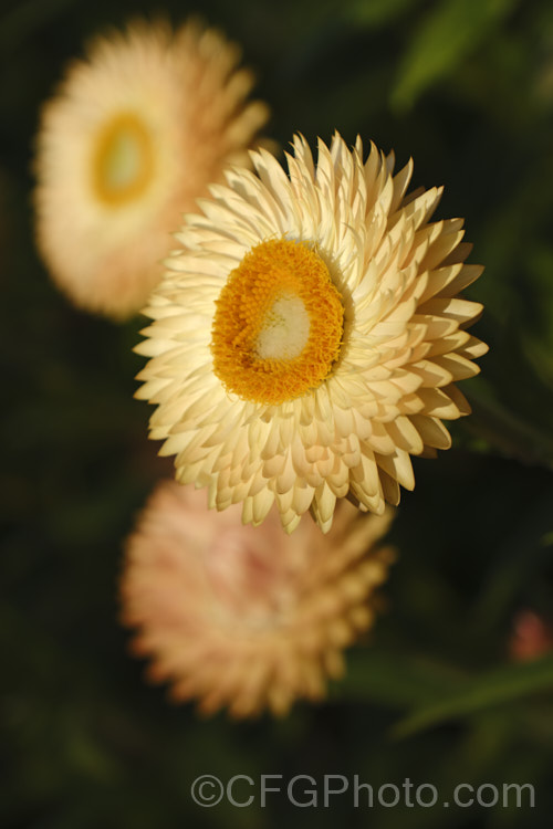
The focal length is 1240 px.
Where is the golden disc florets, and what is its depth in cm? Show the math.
Location: (278, 323)
Edge pixels: (260, 400), (293, 241)
Size in the image = √((293 - 260)² + (400 - 241)²) = 162 px
True size ≈ 2.0 cm
Distance from the camera = focal length · true size / size in the image = 1240 · 2.0 / 162 = 15.3 cm
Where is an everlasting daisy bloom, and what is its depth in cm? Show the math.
Location: (310, 336)
Edge pixels: (247, 522), (373, 147)
Size in the image = √((373 - 247)² + (522 - 147)²) = 396 px
True size ≈ 4.8 cm
Distance from the camera = focal length · true size / size in the image = 1240 · 4.8 / 396 = 15.0 cm
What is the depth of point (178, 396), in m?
0.158
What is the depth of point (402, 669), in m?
0.209
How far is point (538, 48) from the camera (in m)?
0.219
